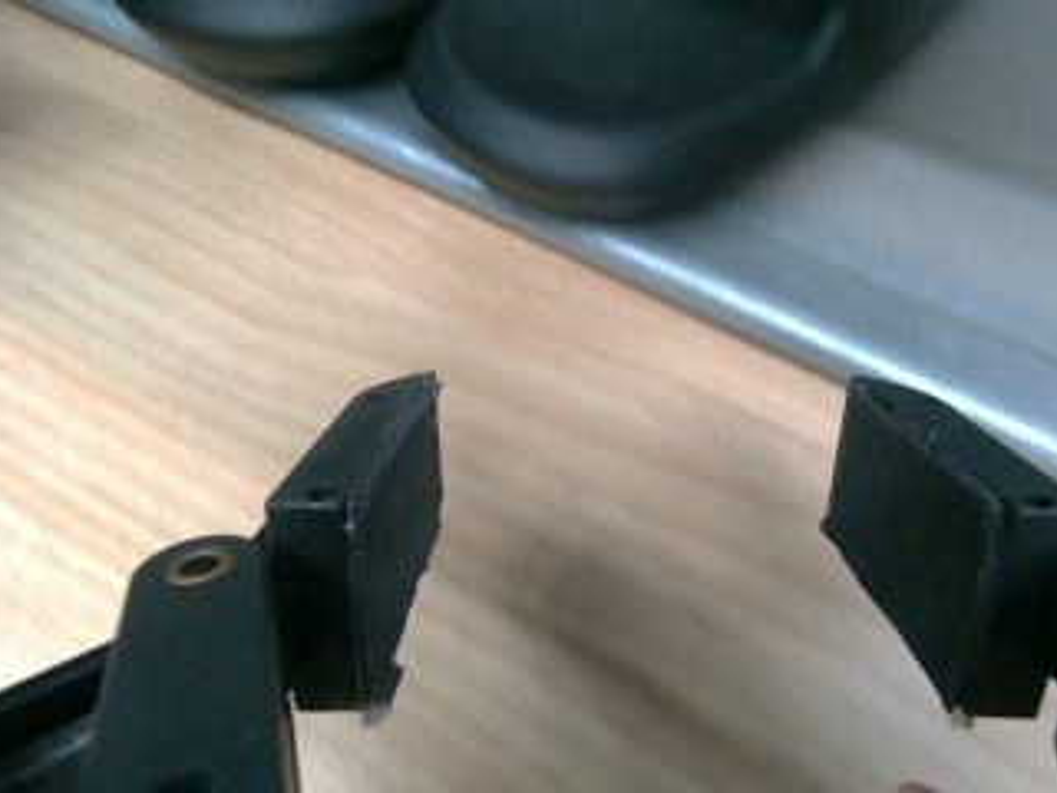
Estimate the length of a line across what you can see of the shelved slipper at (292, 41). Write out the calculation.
True span ≈ 5.7 cm
Edge pixels: (160, 41), (407, 41)
Apparent span = 407 - 160 = 247 px
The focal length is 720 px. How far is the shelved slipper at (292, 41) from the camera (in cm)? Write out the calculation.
Distance from the camera = focal length × true span / apparent span = 720 × 5.7 / 247 = 16.6 cm
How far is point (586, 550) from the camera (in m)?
0.135
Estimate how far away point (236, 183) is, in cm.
18.2
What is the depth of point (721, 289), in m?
0.164
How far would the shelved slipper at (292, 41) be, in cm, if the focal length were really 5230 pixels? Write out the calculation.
Distance from the camera = focal length × true span / apparent span = 5230 × 5.7 / 247 = 120.7 cm
